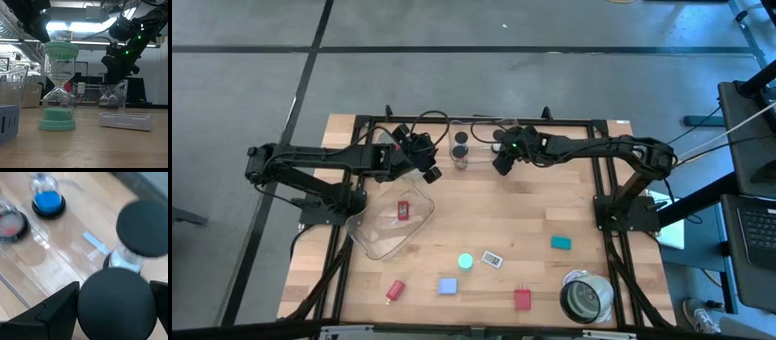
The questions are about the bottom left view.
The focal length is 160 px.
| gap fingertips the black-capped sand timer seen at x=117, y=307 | 2.7 centimeters |
